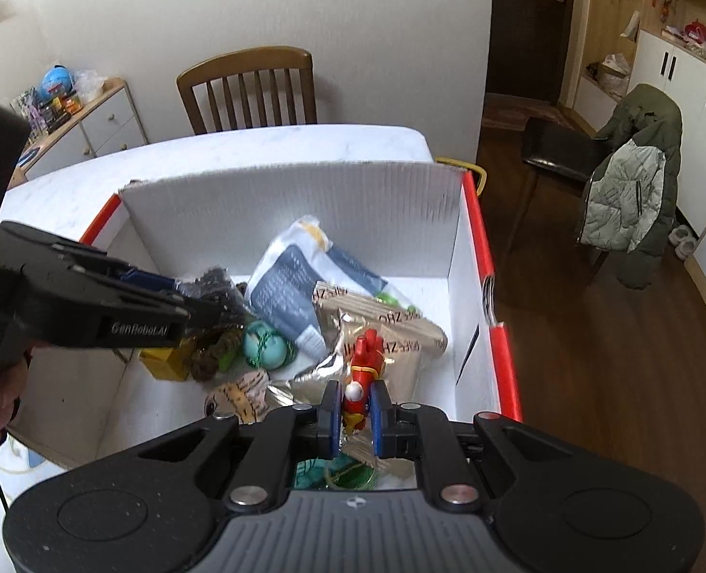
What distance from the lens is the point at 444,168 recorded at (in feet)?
0.718

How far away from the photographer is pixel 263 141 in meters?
0.489

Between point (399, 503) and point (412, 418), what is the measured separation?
0.041 metres

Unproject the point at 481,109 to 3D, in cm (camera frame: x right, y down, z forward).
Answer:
(44.4, -62.4, 109.0)

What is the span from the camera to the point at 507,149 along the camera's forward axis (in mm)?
1896

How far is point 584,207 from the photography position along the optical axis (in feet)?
3.098

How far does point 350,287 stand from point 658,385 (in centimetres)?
133.5

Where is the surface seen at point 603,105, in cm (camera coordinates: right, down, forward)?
(168.3, -125.3, 175.8)

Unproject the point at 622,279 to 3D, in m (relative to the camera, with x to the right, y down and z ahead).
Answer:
(0.872, -0.034, 0.928)

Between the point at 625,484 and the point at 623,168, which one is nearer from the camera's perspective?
the point at 625,484

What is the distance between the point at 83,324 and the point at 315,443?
0.094 meters

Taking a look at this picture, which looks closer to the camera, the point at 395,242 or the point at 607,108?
the point at 395,242

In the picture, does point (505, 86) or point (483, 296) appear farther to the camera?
point (505, 86)

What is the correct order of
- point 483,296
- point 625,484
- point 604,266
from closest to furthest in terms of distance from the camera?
point 625,484, point 483,296, point 604,266

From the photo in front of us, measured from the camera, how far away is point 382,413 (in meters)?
0.098

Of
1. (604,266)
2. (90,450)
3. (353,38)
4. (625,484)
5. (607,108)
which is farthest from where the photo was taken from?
(607,108)

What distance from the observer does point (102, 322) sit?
4.44 inches

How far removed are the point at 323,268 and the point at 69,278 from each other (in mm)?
150

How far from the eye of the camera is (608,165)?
2.699 feet

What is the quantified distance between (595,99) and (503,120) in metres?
0.757

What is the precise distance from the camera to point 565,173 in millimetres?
966

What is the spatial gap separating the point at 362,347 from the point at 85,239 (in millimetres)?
225

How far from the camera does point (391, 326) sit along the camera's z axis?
0.203m
